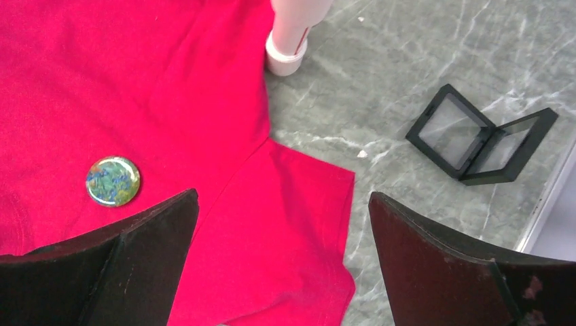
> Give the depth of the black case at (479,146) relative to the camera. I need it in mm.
299 millimetres
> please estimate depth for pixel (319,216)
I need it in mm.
284 millimetres
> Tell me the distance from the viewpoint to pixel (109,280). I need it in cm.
7.9 centimetres
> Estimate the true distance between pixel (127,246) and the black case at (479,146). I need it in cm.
32.3 centimetres
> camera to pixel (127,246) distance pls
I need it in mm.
87 millimetres
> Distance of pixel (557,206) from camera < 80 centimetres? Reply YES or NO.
YES
